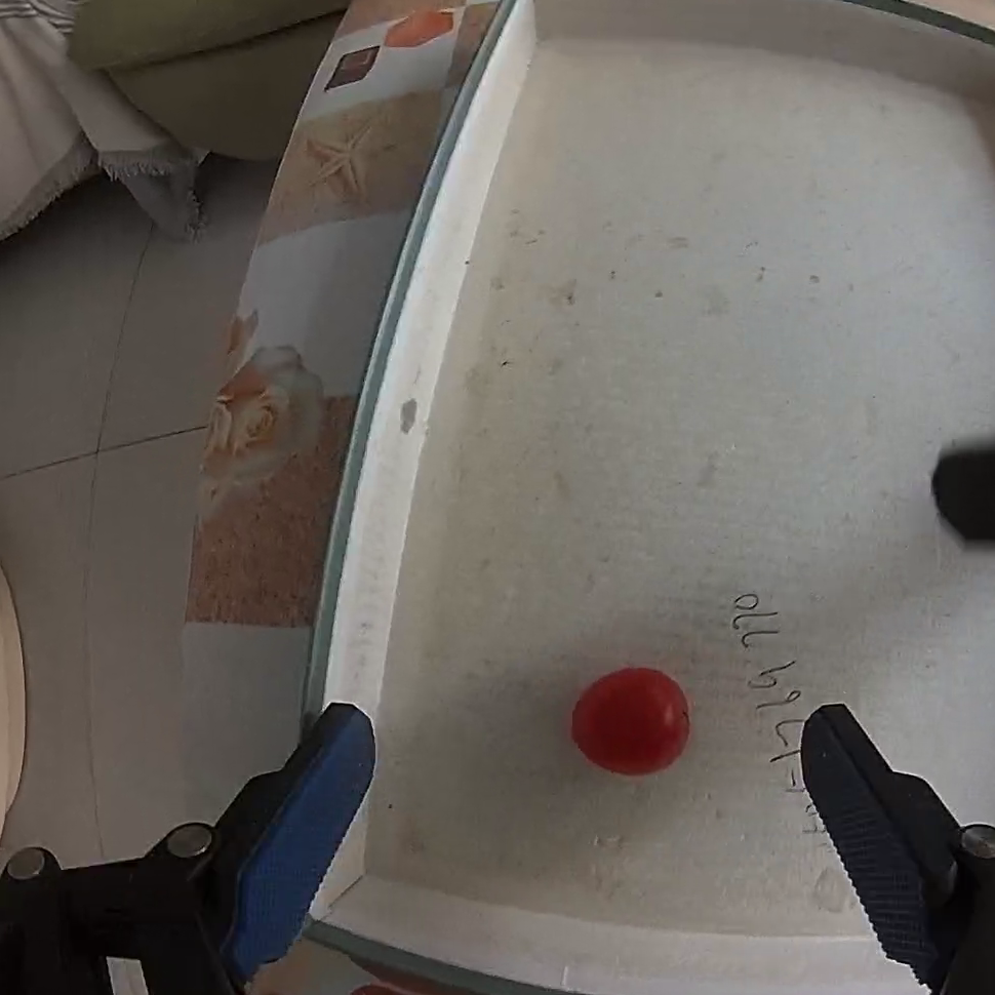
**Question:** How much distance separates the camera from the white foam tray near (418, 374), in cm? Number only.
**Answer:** 14.4

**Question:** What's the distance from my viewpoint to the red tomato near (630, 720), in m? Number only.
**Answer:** 0.127

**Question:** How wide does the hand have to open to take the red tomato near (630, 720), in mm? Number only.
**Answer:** 25

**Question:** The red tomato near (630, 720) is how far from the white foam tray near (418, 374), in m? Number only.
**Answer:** 0.093

